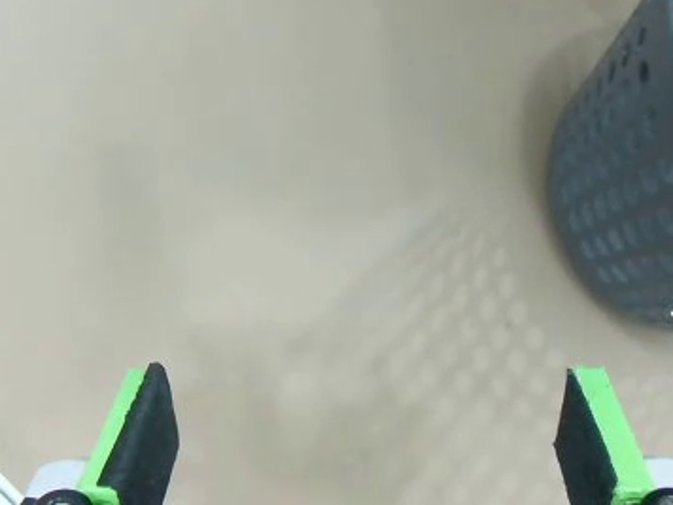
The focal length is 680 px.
- Estimate the camera's range to the point at (x=411, y=348). No need to be exact.
- Approximately 43 centimetres
- Estimate the camera's range to the point at (x=252, y=294). No need to be exact.
- Approximately 42 centimetres
- Estimate the camera's range to the point at (x=267, y=48). No need to be exact.
- Approximately 45 centimetres
- Estimate the camera's range to the point at (x=447, y=384). No need to be exact.
- Approximately 43 centimetres
- Estimate the camera's range to the point at (x=329, y=328). No need to be exact.
- Approximately 43 centimetres
- Estimate the camera's range to the point at (x=558, y=222). No need to be exact.
- Approximately 45 centimetres
- So how far away from us is the point at (x=460, y=205) in this picture? No need to be exact.
- Approximately 45 centimetres
- How far would I have to move to get from the point at (x=460, y=205) to the point at (x=558, y=222) in a straight line? No need to be exact.
- Approximately 7 centimetres
